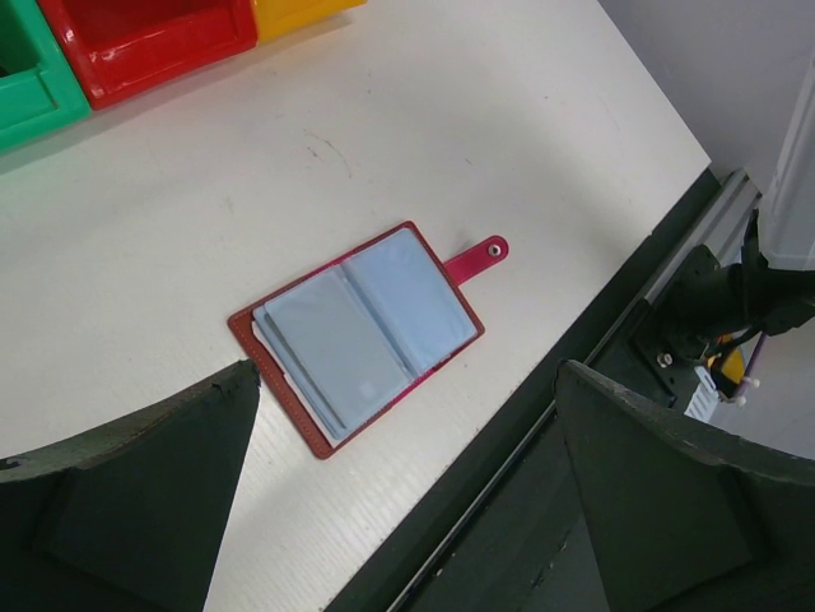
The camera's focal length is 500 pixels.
Q: remaining gripper advance to the card holder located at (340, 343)?
[a] 0.105 m
[b] 0.053 m
A: a
Q: remaining gripper advance to the red bin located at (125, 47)?
[a] 0.203 m
[b] 0.107 m
A: a
Q: Must the jaws be moved left so they line up with the red bin?
[a] No
[b] Yes
A: b
